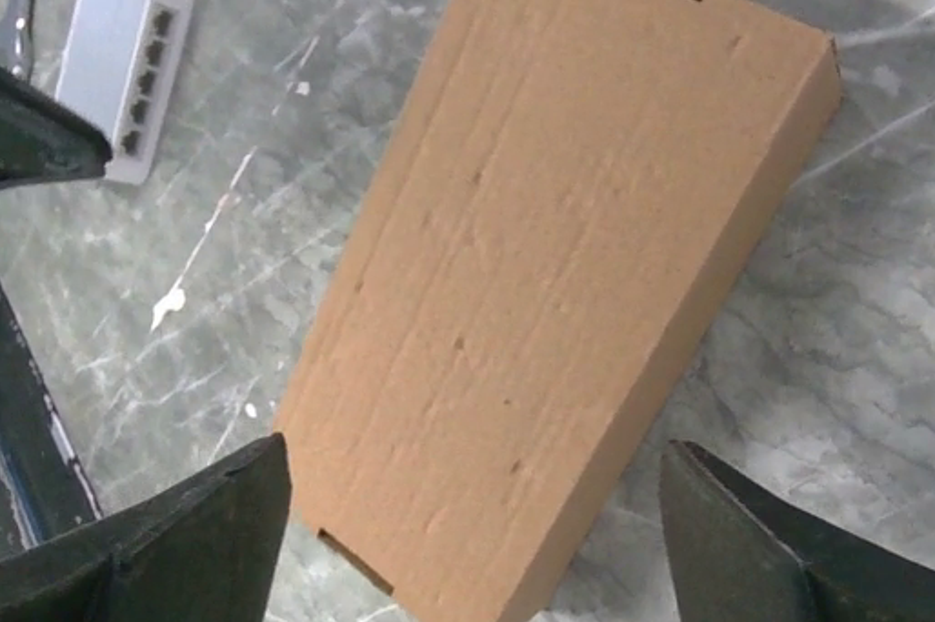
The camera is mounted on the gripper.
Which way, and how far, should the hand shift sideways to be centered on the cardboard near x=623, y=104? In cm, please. For the cardboard near x=623, y=104: 3.3 cm to the right.
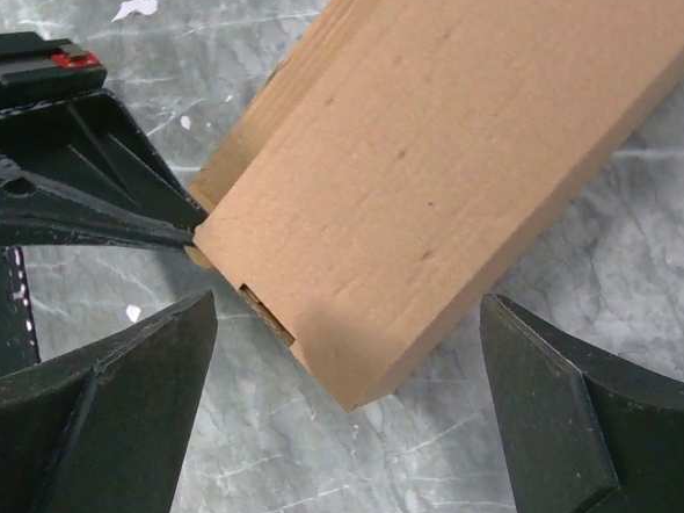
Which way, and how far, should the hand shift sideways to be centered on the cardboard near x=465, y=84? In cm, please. For the cardboard near x=465, y=84: 3.8 cm to the right.
